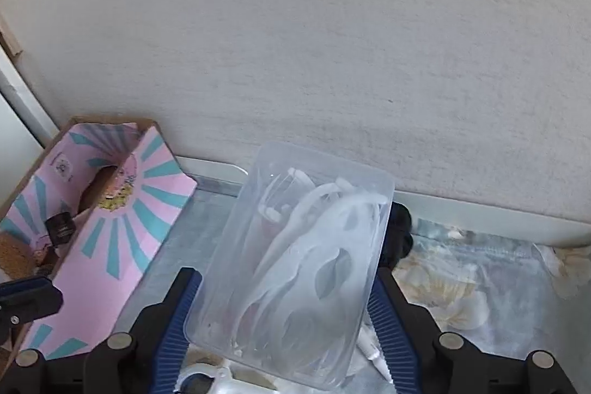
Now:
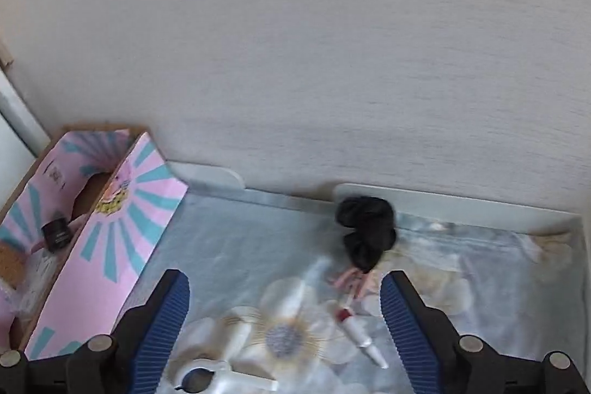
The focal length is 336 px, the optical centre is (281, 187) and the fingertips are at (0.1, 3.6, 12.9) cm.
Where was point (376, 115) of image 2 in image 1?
[392, 114]
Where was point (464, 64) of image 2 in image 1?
[485, 62]
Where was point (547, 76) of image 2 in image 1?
[574, 78]
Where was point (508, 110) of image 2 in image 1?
[534, 114]
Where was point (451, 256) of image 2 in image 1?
[468, 267]
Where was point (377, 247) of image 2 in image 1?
[391, 254]
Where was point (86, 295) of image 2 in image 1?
[87, 292]
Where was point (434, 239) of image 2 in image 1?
[451, 248]
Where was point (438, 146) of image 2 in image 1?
[459, 150]
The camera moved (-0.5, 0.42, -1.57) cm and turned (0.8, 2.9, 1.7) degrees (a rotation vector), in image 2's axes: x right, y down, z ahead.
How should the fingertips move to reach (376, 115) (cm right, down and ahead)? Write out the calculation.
Match in image 1: (392, 114)
Lens distortion: small
Without the rotation = (392, 114) rotated by (-0.8, -2.9, -1.7) degrees = (371, 117)
Parallax in x = 371 - 376 = -5 px, too small to triangulate
Depth: about 23.6 cm
Right of the camera: about 7.0 cm
Down from the camera: about -5.4 cm
From the fingertips = (right, down, depth) - fingertips = (7.0, -5.4, 23.6) - (0.1, 3.6, 12.9) = (6.9, -9.0, 10.7) cm
Between the fingers? no
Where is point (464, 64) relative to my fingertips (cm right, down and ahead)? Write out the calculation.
Match in image 1: (485, 62)
Lens distortion: too large to triangulate
Depth: about 17.9 cm
Right of the camera: about 11.6 cm
Down from the camera: about -7.9 cm
From the fingertips = (right, down, depth) - fingertips = (11.6, -7.9, 17.9) - (0.1, 3.6, 12.9) = (11.5, -11.5, 5.0) cm
Between the fingers? no
